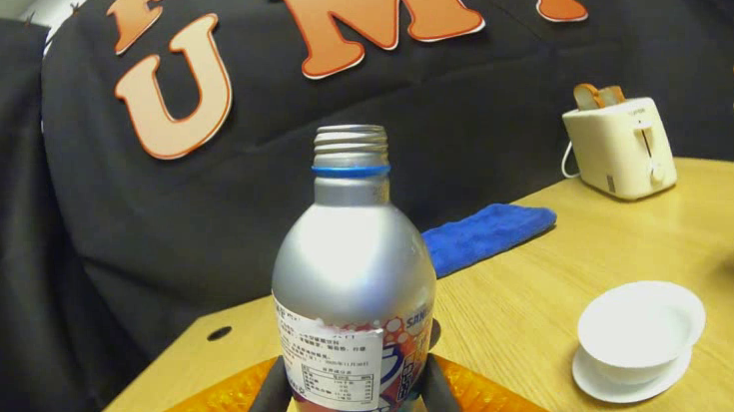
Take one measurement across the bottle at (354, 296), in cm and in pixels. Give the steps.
Real size ≈ 5.5 cm
Endpoints: (273, 287), (432, 306)
Size in the image = √((432 - 273)² + (306 - 287)²) = 160 px
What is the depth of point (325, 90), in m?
0.512
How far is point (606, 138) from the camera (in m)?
0.346
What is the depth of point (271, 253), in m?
0.632
